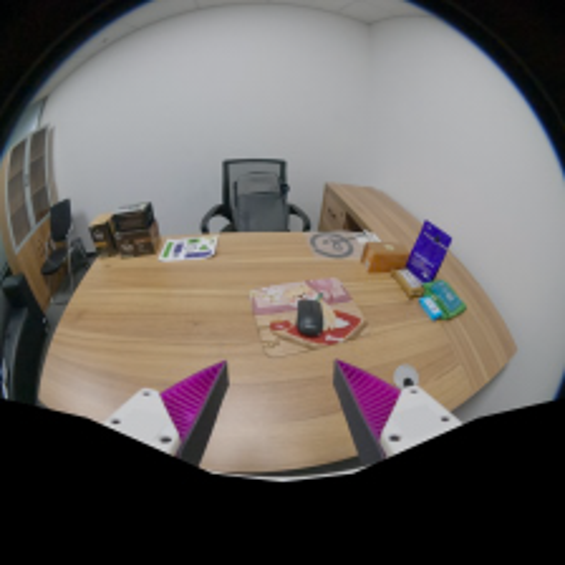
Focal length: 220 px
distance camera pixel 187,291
~54.5 centimetres.
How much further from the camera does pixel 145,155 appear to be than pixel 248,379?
~92.5 centimetres.
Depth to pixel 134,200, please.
~153.8 centimetres.
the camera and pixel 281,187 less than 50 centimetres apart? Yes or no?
No.
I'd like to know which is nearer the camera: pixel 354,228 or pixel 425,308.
Pixel 425,308.
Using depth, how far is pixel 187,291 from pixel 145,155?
~157.9 centimetres.
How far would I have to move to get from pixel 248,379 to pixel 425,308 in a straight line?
~53.0 centimetres.
